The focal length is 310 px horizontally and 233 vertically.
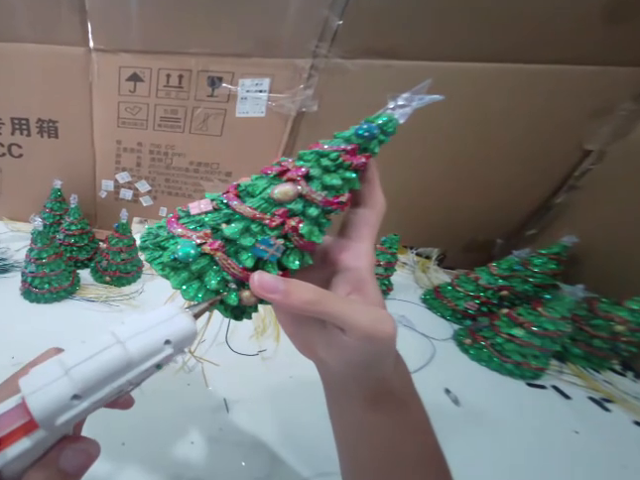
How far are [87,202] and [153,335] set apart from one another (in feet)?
2.052

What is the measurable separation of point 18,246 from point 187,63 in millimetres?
579

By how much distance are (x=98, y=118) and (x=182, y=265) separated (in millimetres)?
539

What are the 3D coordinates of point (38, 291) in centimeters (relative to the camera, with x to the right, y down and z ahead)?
(-41.3, 12.5, 38.3)

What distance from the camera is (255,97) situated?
1.681 ft

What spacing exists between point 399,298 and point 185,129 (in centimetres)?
59.3

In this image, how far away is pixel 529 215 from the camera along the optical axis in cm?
84.3

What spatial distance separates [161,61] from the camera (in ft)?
1.407

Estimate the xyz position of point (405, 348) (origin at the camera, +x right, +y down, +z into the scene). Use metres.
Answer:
(0.108, 0.212, 0.622)

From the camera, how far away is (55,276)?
39.1cm

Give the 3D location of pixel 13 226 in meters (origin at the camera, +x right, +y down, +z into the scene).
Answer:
(-0.660, -0.018, 0.511)

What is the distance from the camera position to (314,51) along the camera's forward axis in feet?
1.607

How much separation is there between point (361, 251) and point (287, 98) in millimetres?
443

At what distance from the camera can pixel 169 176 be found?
569 millimetres

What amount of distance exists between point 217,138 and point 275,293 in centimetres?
48.5

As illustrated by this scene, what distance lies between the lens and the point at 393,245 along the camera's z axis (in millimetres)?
668

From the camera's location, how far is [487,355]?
2.138 feet

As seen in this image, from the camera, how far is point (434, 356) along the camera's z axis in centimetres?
63.7
